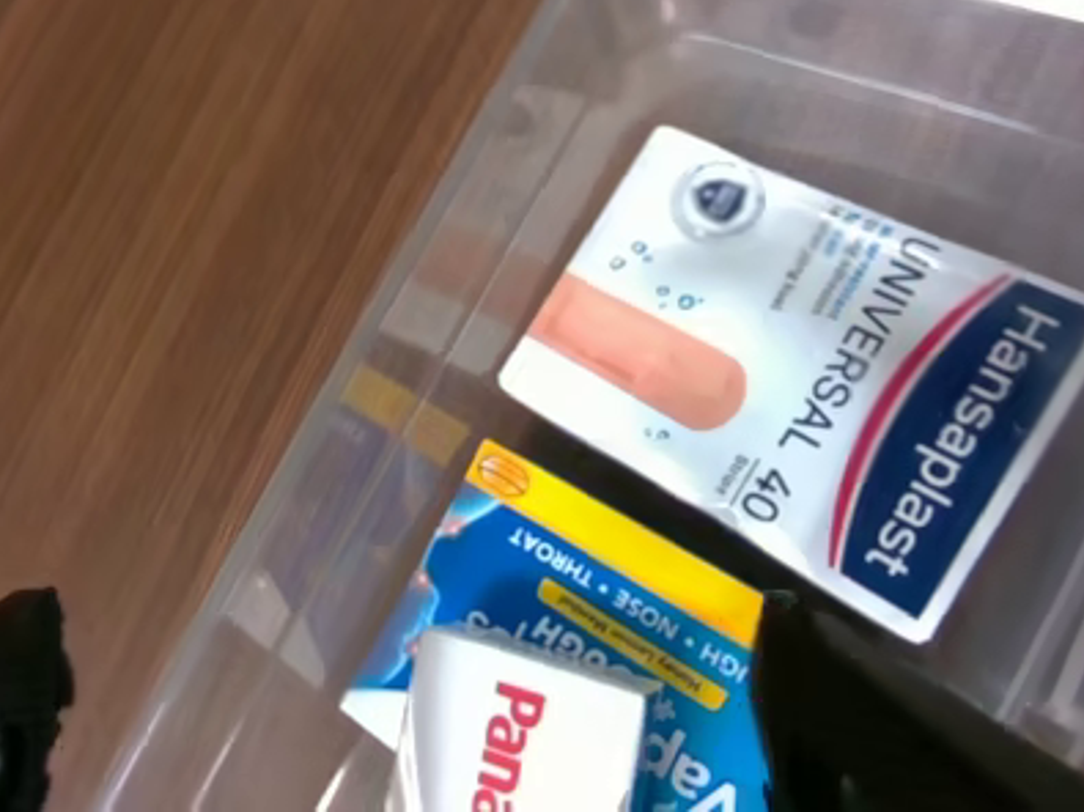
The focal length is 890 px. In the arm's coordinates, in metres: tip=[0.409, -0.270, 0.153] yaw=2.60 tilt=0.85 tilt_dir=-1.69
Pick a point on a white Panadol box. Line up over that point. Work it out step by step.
White Panadol box: pixel (525, 744)
Going straight down, the gripper lands at: (636, 616)
Gap right in the image: about -0.020 m
Gap up in the image: about -0.026 m
Image right, in the arm's axes = (cos(yaw), sin(yaw)) = (cos(2.60), sin(2.60)) = (-0.857, 0.516)
Image up, in the arm's axes = (-sin(yaw), cos(yaw)) = (-0.516, -0.857)
Move = gap right * image right + gap up * image up = -0.020 * (-0.857, 0.516) + (-0.026) * (-0.516, -0.857) = (0.031, 0.012) m
New position = tip + move = (0.409, -0.270) + (0.031, 0.012) = (0.440, -0.258) m
Length of the move = sqrt(0.031^2 + 0.012^2) = 0.033 m
Lined up before the move (within 0.02 m)? 0.033 >= 0.02, so no
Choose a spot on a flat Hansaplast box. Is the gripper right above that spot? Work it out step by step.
Flat Hansaplast box: pixel (810, 385)
Going straight down, the gripper lands at: (636, 616)
Gap right in the image: about 0.043 m
Gap up in the image: about 0.049 m
Image right, in the arm's axes = (cos(yaw), sin(yaw)) = (cos(2.60), sin(2.60)) = (-0.857, 0.516)
Image up, in the arm's axes = (-sin(yaw), cos(yaw)) = (-0.516, -0.857)
Move = gap right * image right + gap up * image up = 0.043 * (-0.857, 0.516) + 0.049 * (-0.516, -0.857) = (-0.062, -0.020) m
New position = tip + move = (0.409, -0.270) + (-0.062, -0.020) = (0.347, -0.290) m
Length of the move = sqrt((-0.062)^2 + (-0.020)^2) = 0.065 m
Lined up (within 0.02 m)? 0.065 >= 0.02, so no
